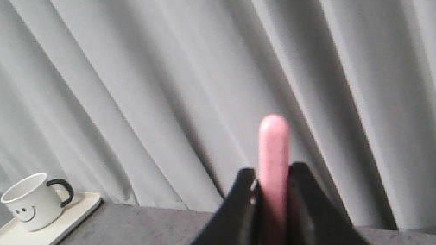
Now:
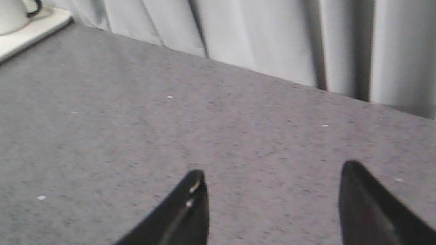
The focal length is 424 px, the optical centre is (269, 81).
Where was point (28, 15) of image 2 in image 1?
[62, 204]
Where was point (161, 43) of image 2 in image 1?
[185, 208]
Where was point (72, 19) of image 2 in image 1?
[101, 200]
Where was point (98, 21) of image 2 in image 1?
[126, 198]
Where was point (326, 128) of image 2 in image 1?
out of view
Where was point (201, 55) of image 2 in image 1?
hidden
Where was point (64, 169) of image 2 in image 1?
out of view
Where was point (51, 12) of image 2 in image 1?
[82, 197]
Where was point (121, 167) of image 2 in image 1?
out of view
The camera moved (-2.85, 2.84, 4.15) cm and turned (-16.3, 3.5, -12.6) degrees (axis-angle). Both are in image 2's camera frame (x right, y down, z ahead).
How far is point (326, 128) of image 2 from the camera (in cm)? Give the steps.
Same point in image 1: out of view, so can't triangulate
Estimated depth ≈ 51.5 cm
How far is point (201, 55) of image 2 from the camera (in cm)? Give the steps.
Same point in image 1: hidden, so can't triangulate
Estimated depth ≈ 68.3 cm
